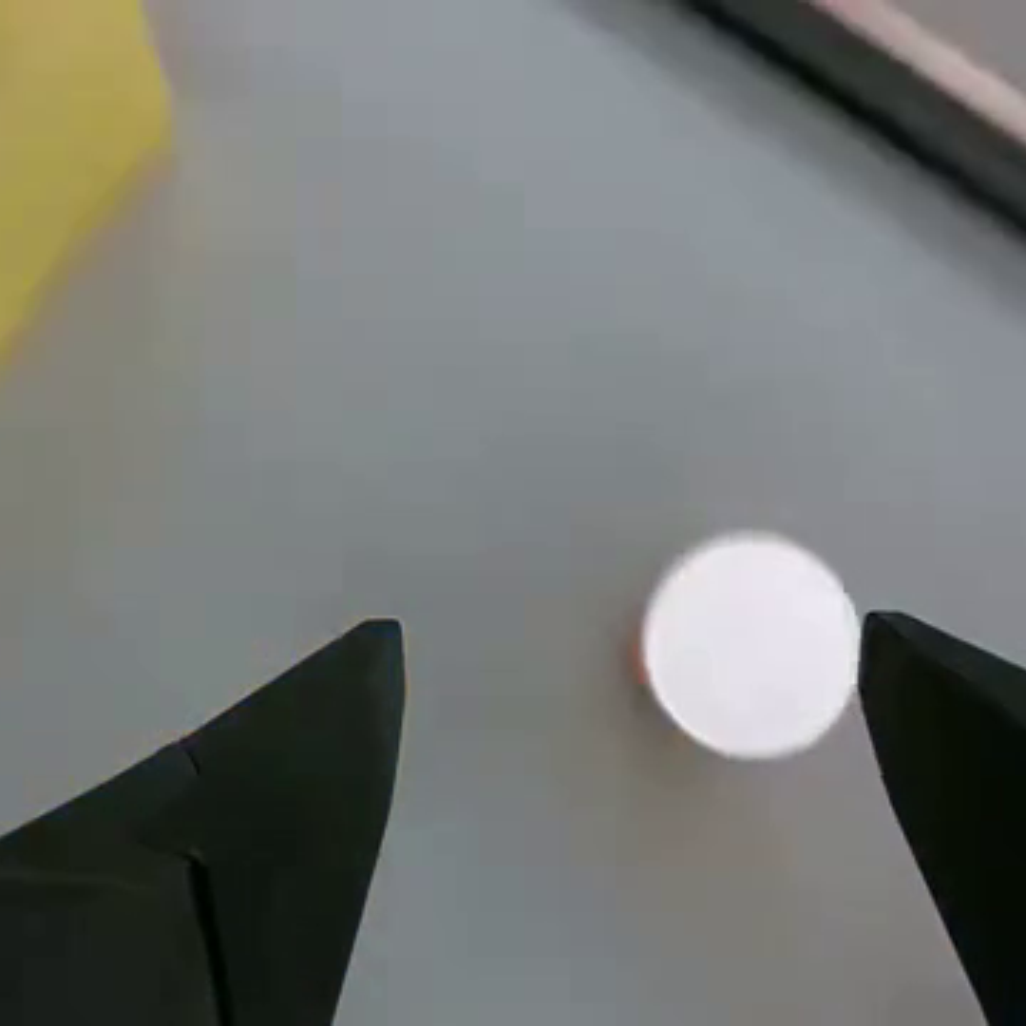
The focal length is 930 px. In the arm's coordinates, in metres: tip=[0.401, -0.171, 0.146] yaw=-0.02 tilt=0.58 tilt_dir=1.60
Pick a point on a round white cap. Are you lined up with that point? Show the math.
Round white cap: pixel (750, 636)
Where the gripper would land: (619, 696)
Gap right in the image ~ 0.026 m
Gap up in the image ~ 0.011 m
Image right, in the arm's axes = (cos(yaw), sin(yaw)) = (cos(-0.02), sin(-0.02)) = (1.000, -0.020)
Image up, in the arm's axes = (-sin(yaw), cos(yaw)) = (0.020, 1.000)
Move = gap right * image right + gap up * image up = 0.026 * (1.000, -0.020) + 0.011 * (0.020, 1.000) = (0.026, 0.010) m
Goal = tip + move = (0.401, -0.171) + (0.026, 0.010) = (0.427, -0.161) m
Length of the move = sqrt(0.026**2 + 0.010**2) = 0.028 m
Lined up (within 0.02 m)? 0.028 >= 0.02, so no
